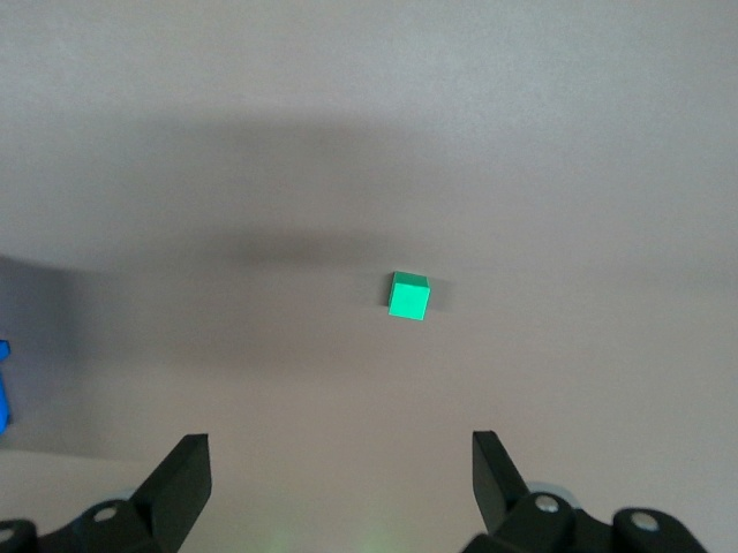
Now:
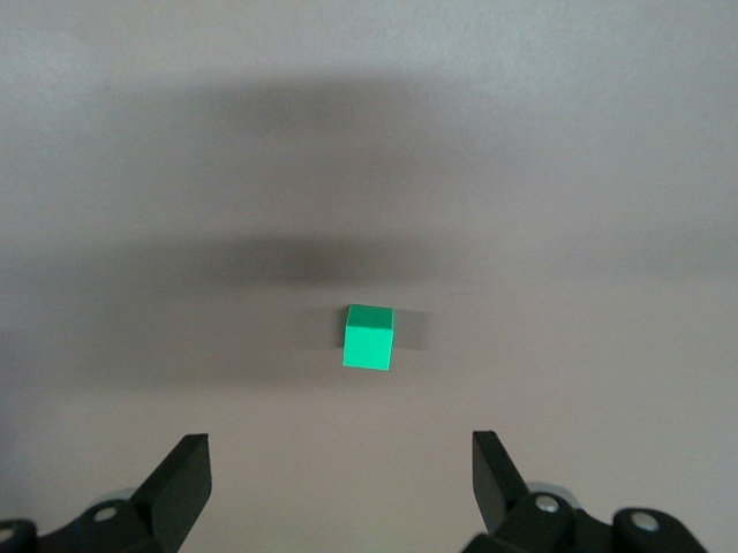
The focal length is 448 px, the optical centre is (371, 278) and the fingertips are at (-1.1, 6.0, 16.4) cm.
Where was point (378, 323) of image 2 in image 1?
[418, 283]
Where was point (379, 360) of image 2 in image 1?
[417, 311]
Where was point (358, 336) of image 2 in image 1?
[403, 291]
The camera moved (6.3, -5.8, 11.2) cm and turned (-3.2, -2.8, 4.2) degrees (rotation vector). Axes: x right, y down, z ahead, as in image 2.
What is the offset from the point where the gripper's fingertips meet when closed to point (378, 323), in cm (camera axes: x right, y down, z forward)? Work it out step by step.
Match in image 1: (418, 283)
Lens distortion: small
Corrected for the turn = (418, 283) rotated by (3.2, 2.8, -4.2) degrees = (440, 254)
Disparity in y = 254 - 323 = -69 px
Pixels from centre = 254 - 278 = -24 px
Depth = (focal length · move down - pixels from centre · move ahead) / disparity = (448 · (-5.8) - (-24) · 11.2) / (-69) = (-2598.4 - (-268.8)) / (-69) = -2329.6 / (-69) = 33.8 cm
Right of the camera = (x - centre x) · depth / focal length = (378 - 371) · 33.8 / 448 = 0.5 cm
Down from the camera = (y - centre y) · depth / focal length = (323 - 278) · 33.8 / 448 = 3.4 cm
Offset = (right, down, depth) - fingertips = (0.5, 3.4, 33.8) - (-1.1, 6.0, 16.4) = (1.6, -2.6, 17.4) cm
Would closing now pinch that exact spot? no
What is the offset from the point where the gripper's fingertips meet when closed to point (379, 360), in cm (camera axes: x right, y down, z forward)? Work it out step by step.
Match in image 1: (417, 311)
Lens distortion: small
Corrected for the turn = (417, 311) rotated by (3.2, 2.8, -4.2) degrees = (440, 282)
Disparity in y = 282 - 360 = -78 px
Pixels from centre = 282 - 278 = 4 px
Depth = (focal length · move down - pixels from centre · move ahead) / disparity = (448 · (-5.8) - 4 · 11.2) / (-78) = (-2598.4 - 44.8) / (-78) = -2643.2 / (-78) = 33.9 cm
Right of the camera = (x - centre x) · depth / focal length = (379 - 371) · 33.9 / 448 = 0.6 cm
Down from the camera = (y - centre y) · depth / focal length = (360 - 278) · 33.9 / 448 = 6.2 cm
Offset = (right, down, depth) - fingertips = (0.6, 6.2, 33.9) - (-1.1, 6.0, 16.4) = (1.7, 0.2, 17.5) cm
Would closing now pinch that exact spot? no
